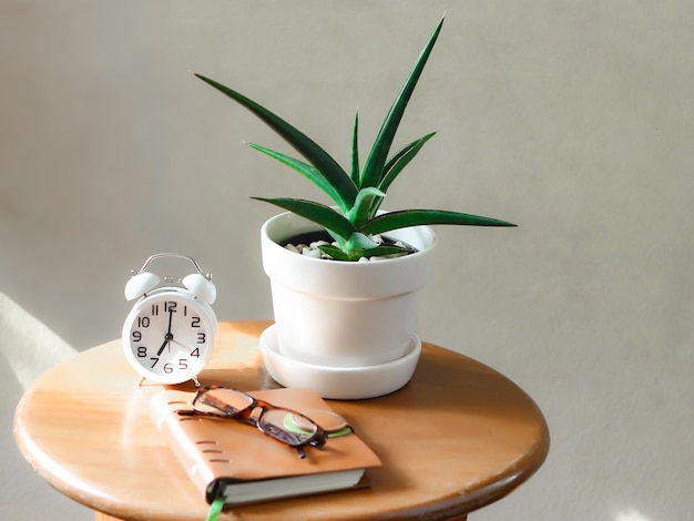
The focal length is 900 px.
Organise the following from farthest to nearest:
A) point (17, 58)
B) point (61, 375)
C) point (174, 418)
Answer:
point (17, 58), point (61, 375), point (174, 418)

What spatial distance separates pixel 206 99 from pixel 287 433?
105 centimetres

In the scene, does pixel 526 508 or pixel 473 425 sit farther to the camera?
pixel 526 508

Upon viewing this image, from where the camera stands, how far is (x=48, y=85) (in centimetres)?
180

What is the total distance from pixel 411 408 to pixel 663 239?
3.10 feet

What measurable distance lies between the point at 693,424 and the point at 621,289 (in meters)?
0.33

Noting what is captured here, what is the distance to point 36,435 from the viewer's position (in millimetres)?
1032

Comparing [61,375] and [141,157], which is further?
[141,157]

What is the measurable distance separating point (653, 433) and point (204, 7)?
130cm

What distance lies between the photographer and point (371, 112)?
188cm

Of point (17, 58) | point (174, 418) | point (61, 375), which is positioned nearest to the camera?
point (174, 418)

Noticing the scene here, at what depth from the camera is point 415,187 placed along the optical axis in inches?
75.0

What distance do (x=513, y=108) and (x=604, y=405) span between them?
66 cm

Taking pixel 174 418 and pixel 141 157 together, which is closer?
pixel 174 418

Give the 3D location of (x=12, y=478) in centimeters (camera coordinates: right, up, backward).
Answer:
(-69, -45, -187)

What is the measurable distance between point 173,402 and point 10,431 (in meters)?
0.96

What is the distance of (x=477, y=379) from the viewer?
1262 mm

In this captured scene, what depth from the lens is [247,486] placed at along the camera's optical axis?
2.93 feet

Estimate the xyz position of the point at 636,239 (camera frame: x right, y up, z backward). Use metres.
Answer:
(0.60, 0.04, -1.88)

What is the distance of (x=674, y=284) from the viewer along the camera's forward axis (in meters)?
1.88

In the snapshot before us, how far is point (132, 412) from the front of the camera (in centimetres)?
110

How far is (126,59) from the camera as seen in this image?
1.82m

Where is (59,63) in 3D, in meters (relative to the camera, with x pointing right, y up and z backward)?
(-0.57, 0.39, -1.80)
